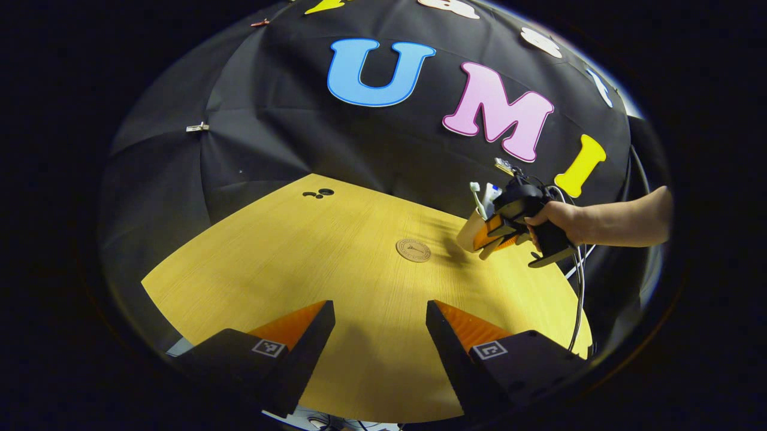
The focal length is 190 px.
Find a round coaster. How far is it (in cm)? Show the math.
Position in the image: (413, 250)
Edge pixels: (397, 241), (428, 259)
Apparent size = sqrt((428 - 397)**2 + (259 - 241)**2) = 36 px
True size ~ 9.0 cm
Depth = focal length * true size / apparent size = 190 * 9.0 / 36 = 47.5 cm
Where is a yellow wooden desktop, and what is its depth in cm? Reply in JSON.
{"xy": [335, 263], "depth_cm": 35.1}
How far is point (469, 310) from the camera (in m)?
0.309
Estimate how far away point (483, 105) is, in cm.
42.6
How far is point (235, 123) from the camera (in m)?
0.432
